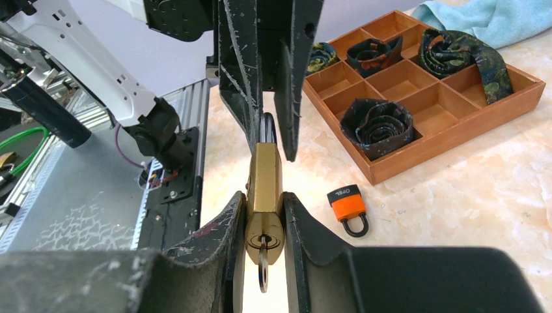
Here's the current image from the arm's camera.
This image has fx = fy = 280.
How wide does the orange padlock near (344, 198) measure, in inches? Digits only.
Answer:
1.6
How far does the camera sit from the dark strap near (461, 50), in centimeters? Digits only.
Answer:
42.8
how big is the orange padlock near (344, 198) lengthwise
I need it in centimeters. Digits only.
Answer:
6.9
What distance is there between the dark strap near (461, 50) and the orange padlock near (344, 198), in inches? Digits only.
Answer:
11.6
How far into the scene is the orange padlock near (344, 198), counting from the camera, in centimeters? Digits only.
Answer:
39.6
